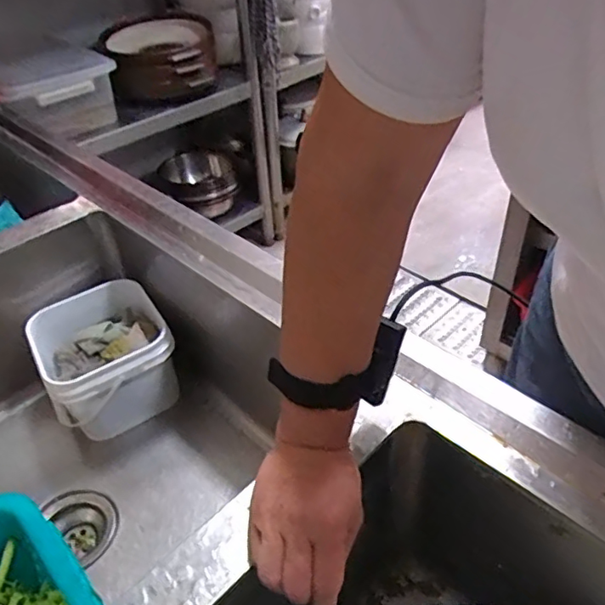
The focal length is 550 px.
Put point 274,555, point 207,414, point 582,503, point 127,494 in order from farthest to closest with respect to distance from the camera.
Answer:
1. point 207,414
2. point 127,494
3. point 582,503
4. point 274,555

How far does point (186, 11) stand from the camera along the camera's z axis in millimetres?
1691

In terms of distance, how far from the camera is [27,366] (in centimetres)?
92.9

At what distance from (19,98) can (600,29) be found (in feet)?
4.491

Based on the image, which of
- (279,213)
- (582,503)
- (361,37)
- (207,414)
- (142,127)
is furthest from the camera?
(279,213)

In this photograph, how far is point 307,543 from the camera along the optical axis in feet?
1.229

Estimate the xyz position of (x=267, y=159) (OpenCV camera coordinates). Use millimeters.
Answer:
(-122, -497, 1907)

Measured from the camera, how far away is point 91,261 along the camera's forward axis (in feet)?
2.932

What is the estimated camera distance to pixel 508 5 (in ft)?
0.710

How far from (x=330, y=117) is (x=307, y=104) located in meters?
1.947

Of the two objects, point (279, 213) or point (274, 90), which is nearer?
point (274, 90)

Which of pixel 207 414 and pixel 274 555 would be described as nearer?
pixel 274 555

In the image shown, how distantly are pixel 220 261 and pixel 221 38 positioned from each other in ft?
3.907

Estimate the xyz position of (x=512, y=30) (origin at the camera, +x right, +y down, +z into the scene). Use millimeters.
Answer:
(84, -109, 219)

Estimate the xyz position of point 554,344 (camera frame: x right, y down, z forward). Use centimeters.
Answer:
(24.3, 4.1, 53.0)

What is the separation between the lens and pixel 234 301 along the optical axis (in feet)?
2.730

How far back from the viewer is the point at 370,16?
249 millimetres

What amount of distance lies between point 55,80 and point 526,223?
1159 millimetres

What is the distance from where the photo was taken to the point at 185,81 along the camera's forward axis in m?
1.540

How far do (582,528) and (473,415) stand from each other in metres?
0.120

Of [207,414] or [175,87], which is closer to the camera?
[207,414]

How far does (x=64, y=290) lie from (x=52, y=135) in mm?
558

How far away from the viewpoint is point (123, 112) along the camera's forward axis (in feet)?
4.848
